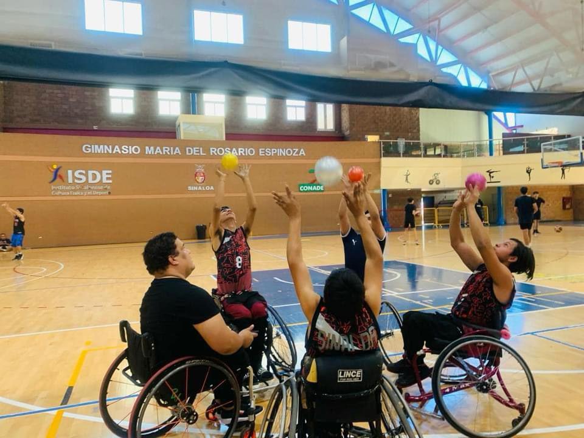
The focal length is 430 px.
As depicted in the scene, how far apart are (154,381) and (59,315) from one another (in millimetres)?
4501

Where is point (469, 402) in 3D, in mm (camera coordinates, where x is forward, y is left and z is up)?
(2979, -1229, -1267)

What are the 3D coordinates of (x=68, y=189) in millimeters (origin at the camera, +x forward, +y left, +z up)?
(16125, 8360, 1103)

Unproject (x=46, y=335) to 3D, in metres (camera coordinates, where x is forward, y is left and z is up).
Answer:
(4.91, 2.80, -1.33)

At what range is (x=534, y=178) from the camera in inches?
742

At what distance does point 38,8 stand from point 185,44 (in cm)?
71

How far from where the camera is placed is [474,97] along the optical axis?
2902mm

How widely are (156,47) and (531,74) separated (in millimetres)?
2660

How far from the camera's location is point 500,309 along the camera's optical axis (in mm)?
2668

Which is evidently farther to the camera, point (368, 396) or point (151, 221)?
point (151, 221)

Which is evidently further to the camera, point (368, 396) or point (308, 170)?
point (308, 170)

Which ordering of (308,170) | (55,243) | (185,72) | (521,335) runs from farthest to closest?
(308,170) > (55,243) > (521,335) > (185,72)

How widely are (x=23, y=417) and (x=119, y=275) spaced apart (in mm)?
6555

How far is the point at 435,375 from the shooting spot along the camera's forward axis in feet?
8.05

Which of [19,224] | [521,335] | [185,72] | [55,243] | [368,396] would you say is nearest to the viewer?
[368,396]

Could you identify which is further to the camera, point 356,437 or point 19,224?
point 19,224

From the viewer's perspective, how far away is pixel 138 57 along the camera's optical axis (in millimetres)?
2195

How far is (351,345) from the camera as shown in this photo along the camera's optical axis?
71.5 inches

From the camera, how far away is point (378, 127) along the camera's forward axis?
876 inches

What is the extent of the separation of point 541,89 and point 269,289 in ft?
16.6

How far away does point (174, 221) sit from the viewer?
17.6 meters

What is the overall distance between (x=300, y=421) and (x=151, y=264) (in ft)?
3.70

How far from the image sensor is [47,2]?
6.77 ft
